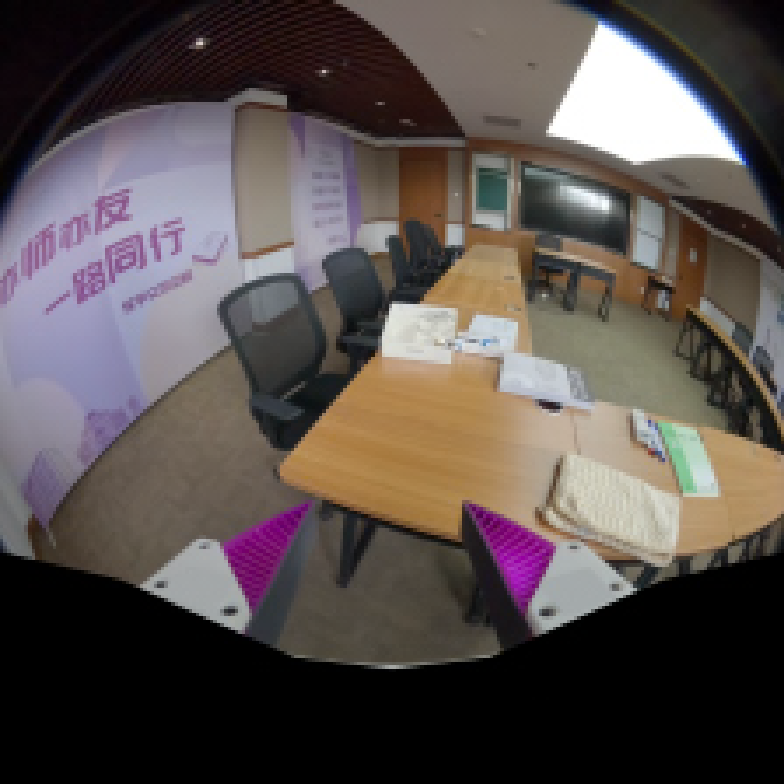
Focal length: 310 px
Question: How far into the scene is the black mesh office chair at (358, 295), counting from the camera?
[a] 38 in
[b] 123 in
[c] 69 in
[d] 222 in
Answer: c

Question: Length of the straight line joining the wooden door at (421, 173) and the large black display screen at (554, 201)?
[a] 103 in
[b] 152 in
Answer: a

